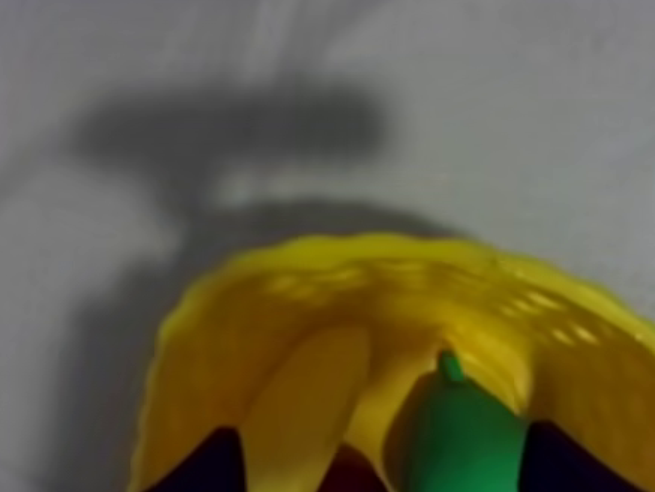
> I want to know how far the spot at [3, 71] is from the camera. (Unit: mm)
About 339 millimetres.
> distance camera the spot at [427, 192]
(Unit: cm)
The spot at [427, 192] sits about 29.3 centimetres away.
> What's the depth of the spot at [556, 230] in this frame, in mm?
It's roughly 283 millimetres from the lens.
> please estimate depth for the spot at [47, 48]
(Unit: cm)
The spot at [47, 48] sits about 33.4 centimetres away.
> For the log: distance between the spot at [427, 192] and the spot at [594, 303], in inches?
About 5.0 inches apart.
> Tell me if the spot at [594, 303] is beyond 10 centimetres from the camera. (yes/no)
Yes
